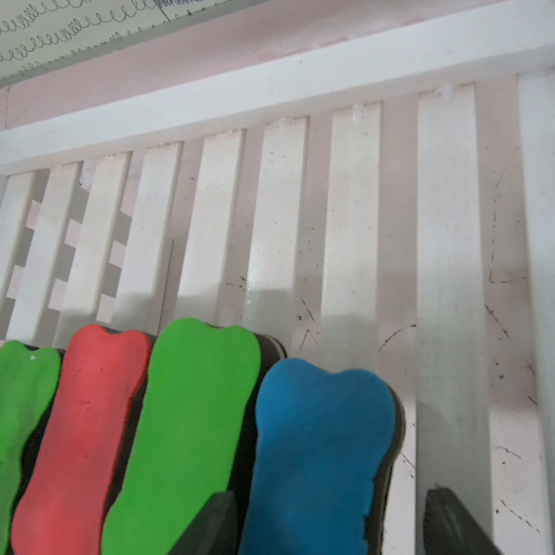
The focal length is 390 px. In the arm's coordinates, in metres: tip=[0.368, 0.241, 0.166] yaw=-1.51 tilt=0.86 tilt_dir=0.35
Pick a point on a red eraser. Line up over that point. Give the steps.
Red eraser: at (65, 503)
Going straight down, the gripper lands at: (327, 511)
Offset right in the image: about -0.084 m
Offset up in the image: about -0.002 m
Image right, in the arm's axes = (cos(yaw), sin(yaw)) = (cos(-1.51), sin(-1.51)) = (0.061, -0.998)
Image up, in the arm's axes = (-sin(yaw), cos(yaw)) = (0.998, 0.061)
Move = offset right * image right + offset up * image up = -0.084 * (0.061, -0.998) + (-0.002) * (0.998, 0.061) = (-0.007, 0.084) m
Target = tip + move = (0.368, 0.241) + (-0.007, 0.084) = (0.361, 0.325) m
Length of the move = sqrt((-0.007)^2 + 0.084^2) = 0.084 m
Lined up to begin with (within 0.02 m)? 0.084 >= 0.02, so no
